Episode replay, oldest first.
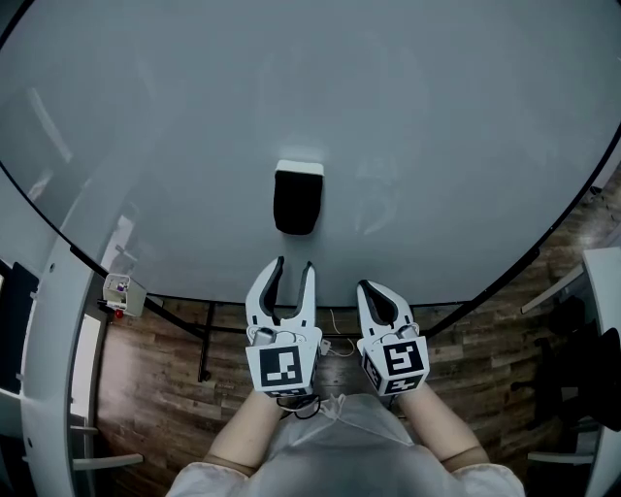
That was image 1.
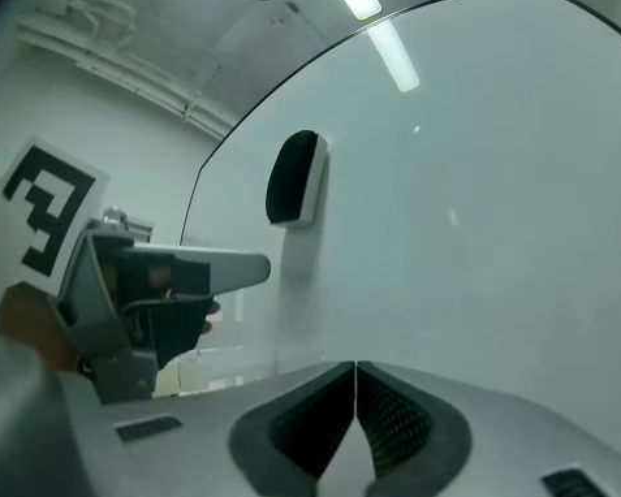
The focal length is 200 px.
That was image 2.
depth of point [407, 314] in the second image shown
11.7 cm
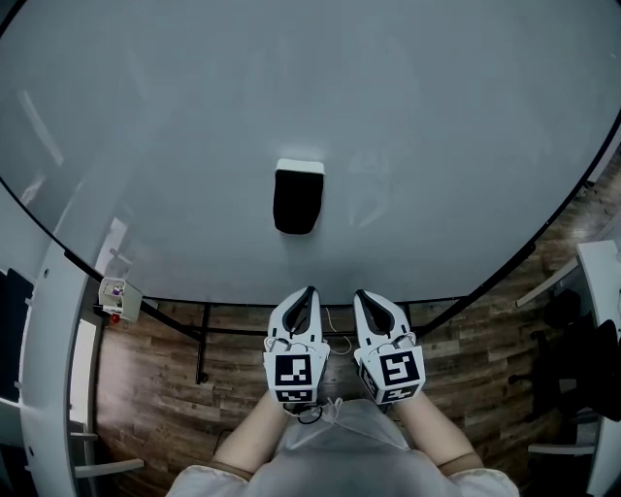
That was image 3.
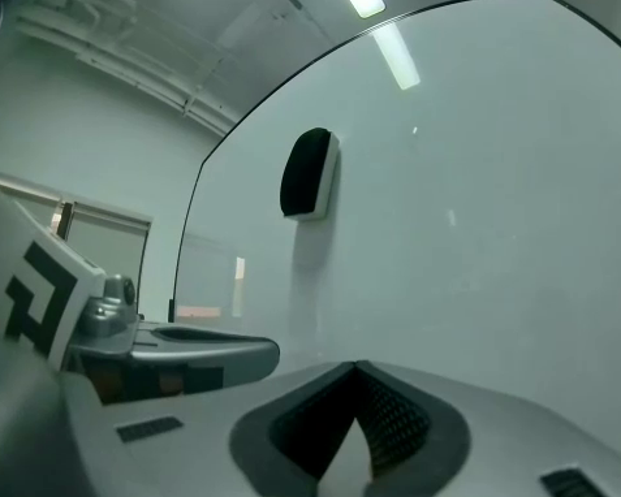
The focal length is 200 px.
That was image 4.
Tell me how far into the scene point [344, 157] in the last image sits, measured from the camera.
22.4 cm
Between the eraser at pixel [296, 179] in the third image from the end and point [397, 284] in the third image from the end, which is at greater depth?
The eraser at pixel [296, 179] in the third image from the end
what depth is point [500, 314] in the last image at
8.7 cm
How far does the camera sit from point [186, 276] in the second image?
11.4 cm
